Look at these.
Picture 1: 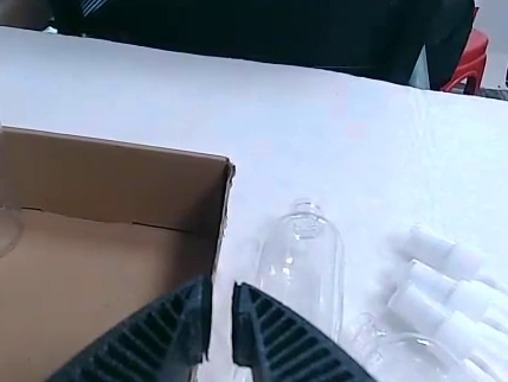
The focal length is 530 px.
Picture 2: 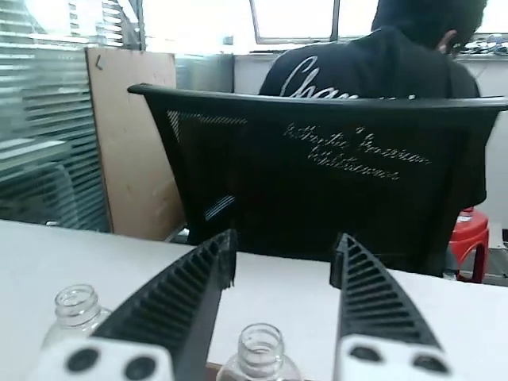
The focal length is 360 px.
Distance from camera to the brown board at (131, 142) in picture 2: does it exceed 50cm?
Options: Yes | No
Yes
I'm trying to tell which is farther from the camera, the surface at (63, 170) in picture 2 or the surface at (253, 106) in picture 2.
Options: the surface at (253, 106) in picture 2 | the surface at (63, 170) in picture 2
the surface at (63, 170) in picture 2
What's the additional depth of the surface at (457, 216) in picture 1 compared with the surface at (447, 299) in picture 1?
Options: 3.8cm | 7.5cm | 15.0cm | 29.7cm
7.5cm
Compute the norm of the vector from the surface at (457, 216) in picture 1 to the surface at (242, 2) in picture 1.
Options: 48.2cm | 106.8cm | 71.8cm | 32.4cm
32.4cm
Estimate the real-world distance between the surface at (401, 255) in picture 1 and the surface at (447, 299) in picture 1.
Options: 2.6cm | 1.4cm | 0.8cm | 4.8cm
4.8cm
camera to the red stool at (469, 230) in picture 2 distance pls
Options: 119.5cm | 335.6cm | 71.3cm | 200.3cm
119.5cm
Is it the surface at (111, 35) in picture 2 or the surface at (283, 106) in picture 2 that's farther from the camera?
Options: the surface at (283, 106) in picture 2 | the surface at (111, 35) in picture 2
the surface at (111, 35) in picture 2
